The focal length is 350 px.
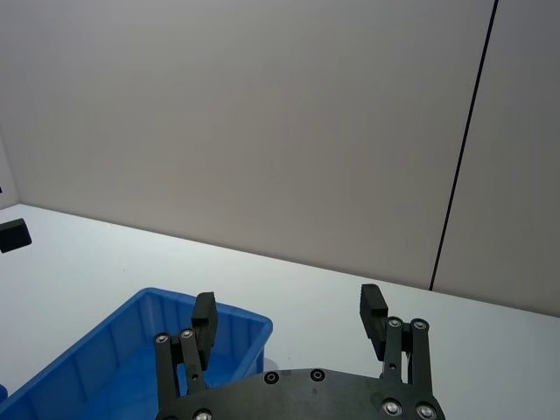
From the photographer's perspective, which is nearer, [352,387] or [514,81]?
[352,387]

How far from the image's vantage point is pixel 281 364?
0.416 metres

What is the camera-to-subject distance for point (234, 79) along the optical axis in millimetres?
559

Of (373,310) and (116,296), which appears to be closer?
(373,310)

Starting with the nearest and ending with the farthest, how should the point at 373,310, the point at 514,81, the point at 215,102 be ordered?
the point at 373,310 < the point at 514,81 < the point at 215,102

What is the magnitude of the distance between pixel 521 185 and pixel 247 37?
1.472 feet

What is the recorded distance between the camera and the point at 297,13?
490 millimetres

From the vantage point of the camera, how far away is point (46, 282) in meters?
0.561

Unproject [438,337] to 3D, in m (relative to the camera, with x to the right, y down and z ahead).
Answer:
(0.215, 0.171, 0.460)

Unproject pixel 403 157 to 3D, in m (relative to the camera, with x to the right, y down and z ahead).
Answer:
(0.184, -0.079, 0.506)

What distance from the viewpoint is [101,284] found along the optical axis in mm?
560

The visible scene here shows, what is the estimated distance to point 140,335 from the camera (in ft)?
1.396

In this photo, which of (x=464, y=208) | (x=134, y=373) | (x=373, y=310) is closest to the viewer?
(x=373, y=310)

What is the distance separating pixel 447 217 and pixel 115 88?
0.625 m

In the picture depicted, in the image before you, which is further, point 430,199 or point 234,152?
point 234,152

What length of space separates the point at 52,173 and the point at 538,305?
980mm

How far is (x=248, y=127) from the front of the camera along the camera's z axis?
0.579 metres

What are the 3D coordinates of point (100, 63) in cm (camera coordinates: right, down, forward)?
(-33.3, -27.4, 63.7)

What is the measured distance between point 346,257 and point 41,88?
70.5 centimetres

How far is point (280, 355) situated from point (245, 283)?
0.539 feet

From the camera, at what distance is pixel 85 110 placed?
68.8 centimetres

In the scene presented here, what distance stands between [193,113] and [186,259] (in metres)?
0.263

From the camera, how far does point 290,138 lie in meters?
0.560
